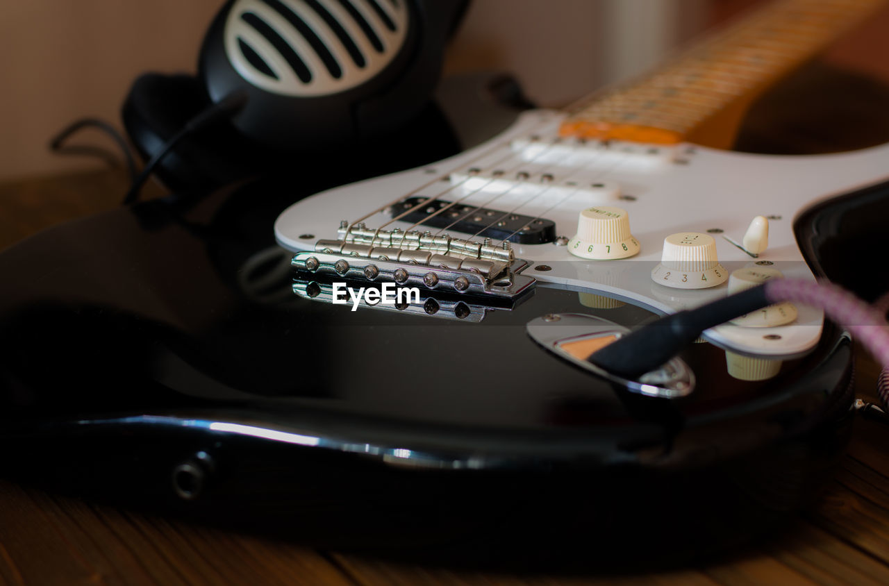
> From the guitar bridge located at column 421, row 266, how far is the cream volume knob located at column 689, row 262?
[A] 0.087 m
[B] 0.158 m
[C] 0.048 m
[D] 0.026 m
[A]
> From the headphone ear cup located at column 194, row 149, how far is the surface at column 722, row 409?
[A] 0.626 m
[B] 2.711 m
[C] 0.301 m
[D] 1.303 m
[C]
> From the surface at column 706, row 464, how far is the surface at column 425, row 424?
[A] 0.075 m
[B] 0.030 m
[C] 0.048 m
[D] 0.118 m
[A]
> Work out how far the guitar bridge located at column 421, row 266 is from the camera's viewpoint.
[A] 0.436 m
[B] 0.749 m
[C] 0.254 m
[A]
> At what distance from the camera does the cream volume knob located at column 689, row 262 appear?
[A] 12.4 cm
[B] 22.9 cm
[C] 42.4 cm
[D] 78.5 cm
[C]
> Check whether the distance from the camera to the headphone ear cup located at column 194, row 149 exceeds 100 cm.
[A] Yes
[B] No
[B]
